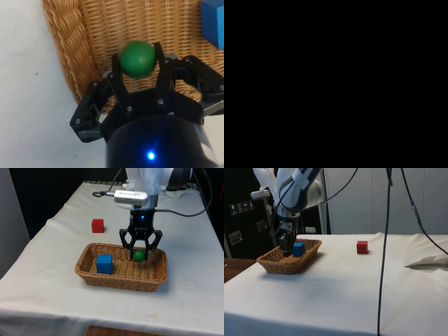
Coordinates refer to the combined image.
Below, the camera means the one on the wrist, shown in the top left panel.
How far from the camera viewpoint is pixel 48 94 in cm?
35.8

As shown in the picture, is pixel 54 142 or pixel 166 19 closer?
pixel 166 19

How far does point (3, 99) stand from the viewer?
363 mm

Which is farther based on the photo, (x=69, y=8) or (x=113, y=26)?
(x=113, y=26)

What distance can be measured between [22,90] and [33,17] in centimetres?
12.2

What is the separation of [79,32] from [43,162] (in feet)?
0.939

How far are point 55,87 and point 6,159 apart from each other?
205 mm

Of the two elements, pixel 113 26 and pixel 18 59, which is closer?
pixel 113 26

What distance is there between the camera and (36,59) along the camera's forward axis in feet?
1.077

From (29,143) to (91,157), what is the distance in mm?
122

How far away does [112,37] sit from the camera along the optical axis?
0.971 feet

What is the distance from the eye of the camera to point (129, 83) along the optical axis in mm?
319

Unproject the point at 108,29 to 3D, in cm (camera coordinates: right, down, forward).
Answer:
(-0.5, -7.9, 29.1)

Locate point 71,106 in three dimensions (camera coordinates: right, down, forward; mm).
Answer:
(-71, 33, 369)

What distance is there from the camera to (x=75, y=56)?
0.277m

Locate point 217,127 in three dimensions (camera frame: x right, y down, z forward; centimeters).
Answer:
(18.8, 7.2, 38.6)

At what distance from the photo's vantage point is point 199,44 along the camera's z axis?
0.991ft

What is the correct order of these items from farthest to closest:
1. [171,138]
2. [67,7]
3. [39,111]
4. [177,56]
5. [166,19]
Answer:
[39,111]
[177,56]
[166,19]
[67,7]
[171,138]

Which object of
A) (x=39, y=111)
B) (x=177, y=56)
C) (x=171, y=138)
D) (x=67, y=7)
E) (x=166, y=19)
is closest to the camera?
(x=171, y=138)

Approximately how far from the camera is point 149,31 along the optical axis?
0.292m

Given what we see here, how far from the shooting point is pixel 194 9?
0.280 metres

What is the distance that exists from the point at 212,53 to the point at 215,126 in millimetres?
147

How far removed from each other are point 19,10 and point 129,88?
0.188 m
